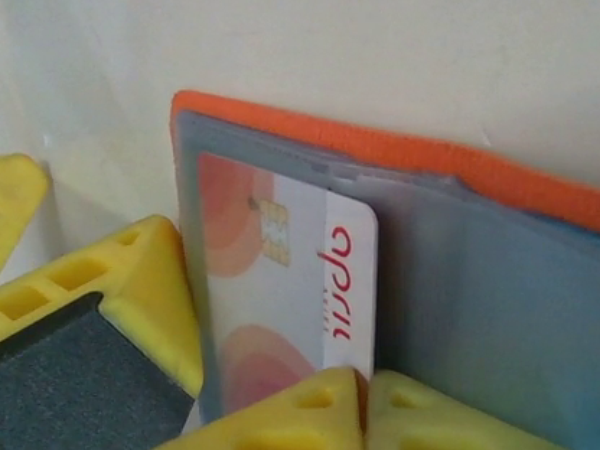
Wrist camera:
camera distance: the card holder at pixel x=574, y=218 less than the spot at pixel x=22, y=292? Answer yes or no.
yes
camera distance: the spot at pixel x=574, y=336 less than the spot at pixel x=251, y=398? Answer yes or no.
yes
camera distance: the credit card at pixel x=274, y=274 less than the spot at pixel x=470, y=209? Answer yes or no.
no
camera distance: the spot at pixel x=28, y=176 less than the spot at pixel x=359, y=140? Answer yes or no.
no
How far does the camera sit from the spot at pixel x=202, y=414, in metres?
The camera is 0.152 m from the spot at pixel x=202, y=414.
Distance, the card holder at pixel x=574, y=218 to the spot at pixel x=22, y=292, in metres?
Around 0.103 m.
Work out how far the credit card at pixel x=274, y=274 is from the spot at pixel x=28, y=176. Use metres.
0.130 m
